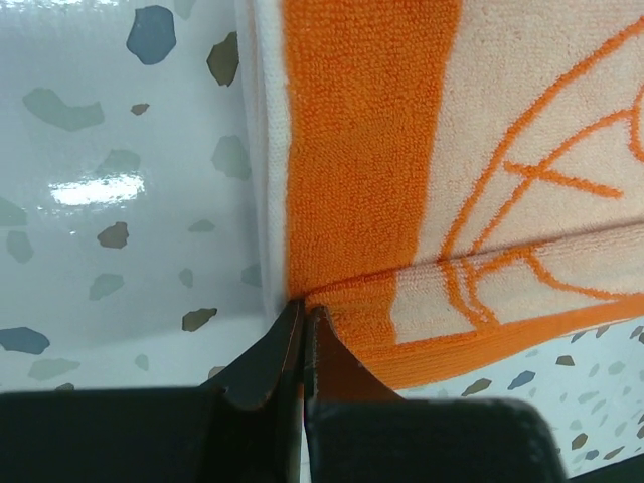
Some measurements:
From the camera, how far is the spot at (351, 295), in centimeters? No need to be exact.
I'd estimate 15 centimeters.

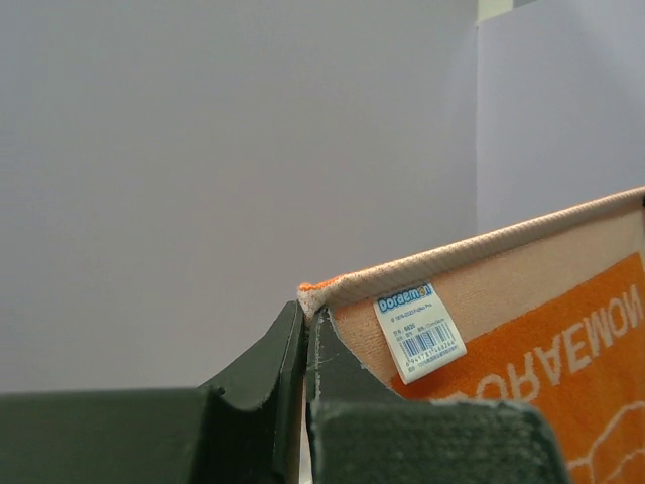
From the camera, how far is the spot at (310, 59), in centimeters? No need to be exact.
I'd estimate 67 centimeters.

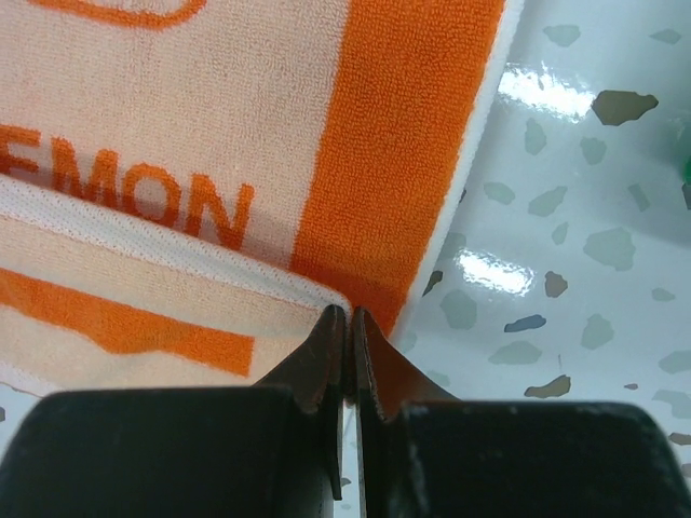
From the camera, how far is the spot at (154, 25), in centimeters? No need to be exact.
I'd estimate 14 centimeters.

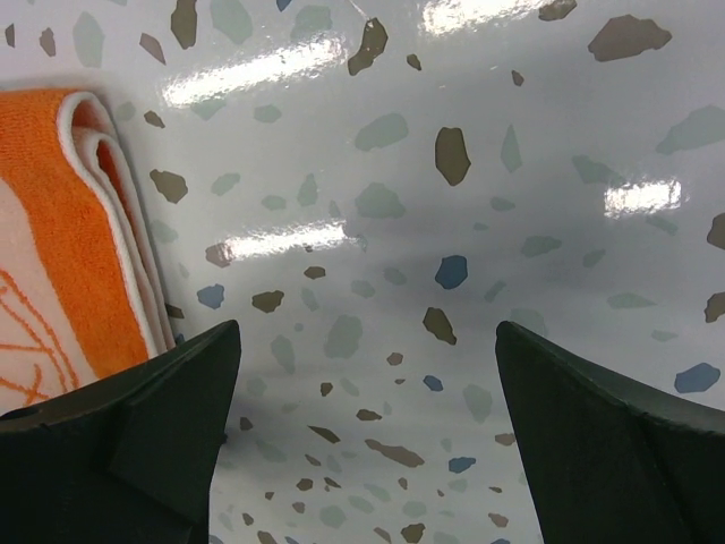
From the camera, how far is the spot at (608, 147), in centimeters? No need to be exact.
I'd estimate 14 centimeters.

